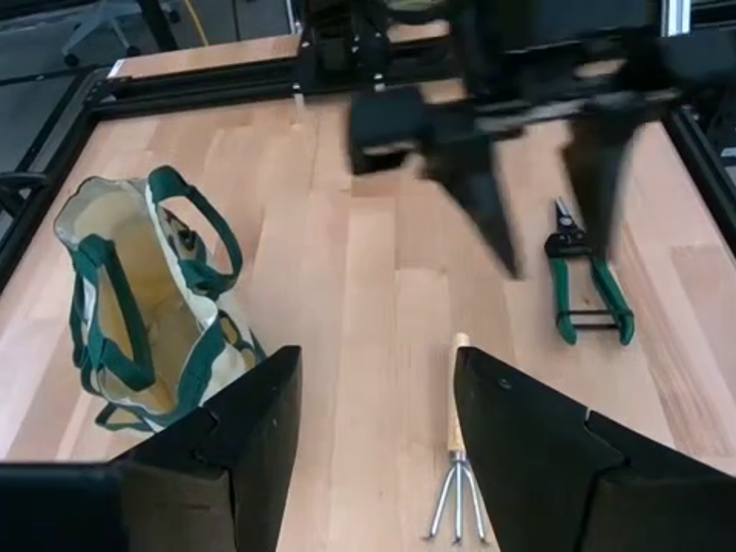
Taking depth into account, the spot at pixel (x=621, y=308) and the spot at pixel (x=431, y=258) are 16.4 centimetres apart.
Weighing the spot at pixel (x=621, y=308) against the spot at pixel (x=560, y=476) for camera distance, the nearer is the spot at pixel (x=560, y=476).
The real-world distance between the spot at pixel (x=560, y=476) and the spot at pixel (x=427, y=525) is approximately 30.4 centimetres.
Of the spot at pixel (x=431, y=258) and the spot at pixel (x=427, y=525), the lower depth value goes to the spot at pixel (x=427, y=525).
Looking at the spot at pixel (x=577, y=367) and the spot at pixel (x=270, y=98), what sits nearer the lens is the spot at pixel (x=577, y=367).
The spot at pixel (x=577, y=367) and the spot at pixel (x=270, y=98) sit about 51.7 centimetres from each other.
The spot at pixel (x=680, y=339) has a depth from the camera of 40.1 centimetres.
